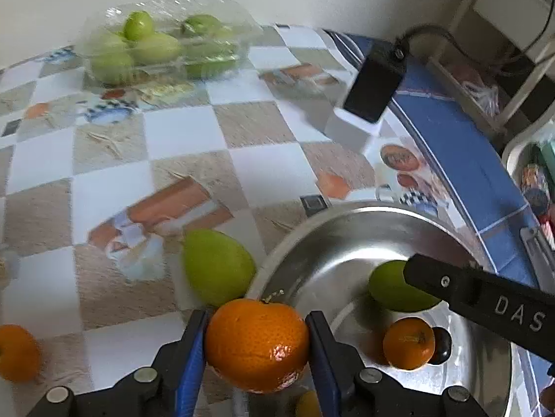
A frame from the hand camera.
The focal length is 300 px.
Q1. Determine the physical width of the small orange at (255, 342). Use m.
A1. 0.037 m

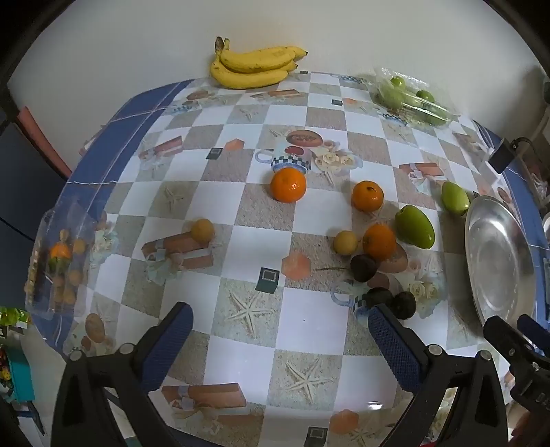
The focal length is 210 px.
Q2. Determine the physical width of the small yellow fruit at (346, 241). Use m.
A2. 0.024 m

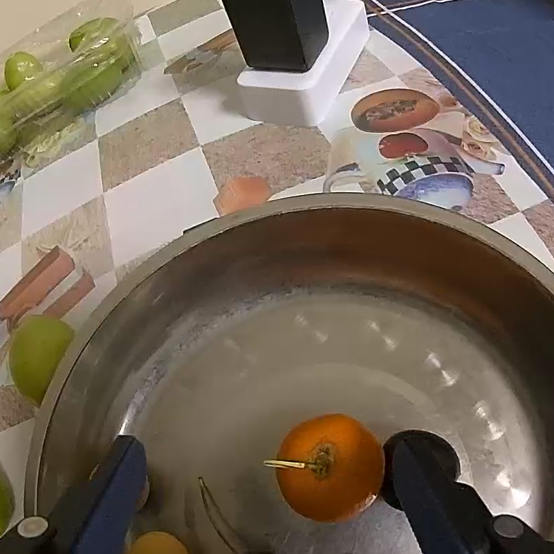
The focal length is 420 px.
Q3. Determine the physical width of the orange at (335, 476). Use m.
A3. 0.035 m

